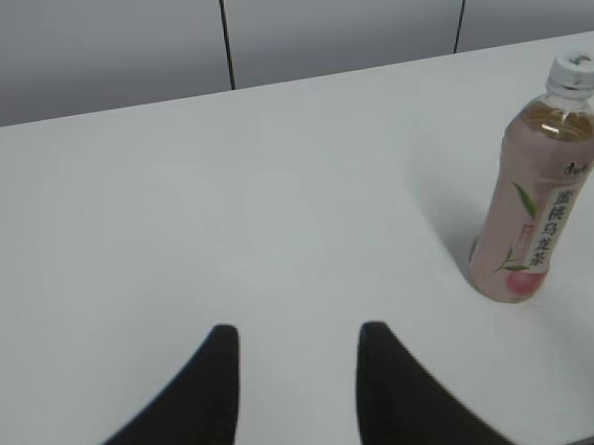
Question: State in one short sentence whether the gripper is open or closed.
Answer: The gripper is open.

Question: How much deeper does point (189, 80) sit in the image than the cap seen at (577, 69)?
Answer: Relative to the camera, point (189, 80) is deeper than the cap seen at (577, 69) by 14.5 inches.

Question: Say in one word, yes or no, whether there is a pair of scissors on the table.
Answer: No

Question: Length of the straight line joining point (189, 80) and the cap seen at (577, 69)?
Answer: The estimated distance from the cap seen at (577, 69) to point (189, 80) is 18.6 inches.

Question: What's the range from the camera to point (147, 270)?
Answer: The estimated depth of point (147, 270) from the camera is 15.8 inches.

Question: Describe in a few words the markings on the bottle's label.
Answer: Vertical Chinese characters and green leaves

Question: Depth of point (321, 415) from the viewer?
Answer: Point (321, 415) appears at a camera distance of 12.4 inches.

